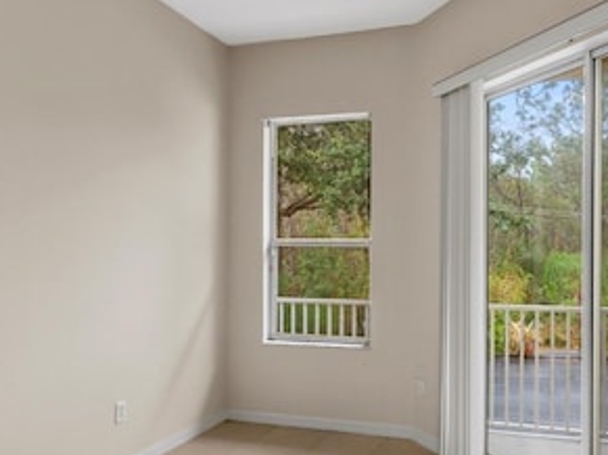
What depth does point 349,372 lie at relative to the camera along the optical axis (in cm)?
380

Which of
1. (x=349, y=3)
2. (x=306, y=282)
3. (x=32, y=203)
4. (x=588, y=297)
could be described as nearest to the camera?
(x=588, y=297)

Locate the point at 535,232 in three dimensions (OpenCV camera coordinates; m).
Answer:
(1.28, 0.03, 2.79)

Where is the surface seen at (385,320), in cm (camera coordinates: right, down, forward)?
(59, 65, 370)

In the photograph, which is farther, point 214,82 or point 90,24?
point 214,82

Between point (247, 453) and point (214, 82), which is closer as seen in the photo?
point (247, 453)

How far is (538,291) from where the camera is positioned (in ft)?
9.27

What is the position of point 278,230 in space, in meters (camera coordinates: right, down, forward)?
(-0.15, 0.03, 4.21)

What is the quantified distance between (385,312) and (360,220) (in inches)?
27.1

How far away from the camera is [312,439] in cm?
367

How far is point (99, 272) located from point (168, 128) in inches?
40.9

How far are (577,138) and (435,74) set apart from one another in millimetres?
1122

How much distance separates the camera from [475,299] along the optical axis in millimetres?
2964

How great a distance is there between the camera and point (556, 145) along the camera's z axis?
8.78 ft

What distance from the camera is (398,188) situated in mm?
3672

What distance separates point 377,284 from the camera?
374 centimetres

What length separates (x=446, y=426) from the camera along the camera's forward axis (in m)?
3.11

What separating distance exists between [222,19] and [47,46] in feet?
4.16

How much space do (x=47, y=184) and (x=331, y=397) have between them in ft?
7.35

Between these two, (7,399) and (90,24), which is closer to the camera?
(7,399)

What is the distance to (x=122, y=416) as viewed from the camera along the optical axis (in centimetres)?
326

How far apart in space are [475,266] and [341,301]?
48.9 inches

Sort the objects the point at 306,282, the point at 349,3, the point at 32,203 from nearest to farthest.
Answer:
the point at 32,203, the point at 349,3, the point at 306,282
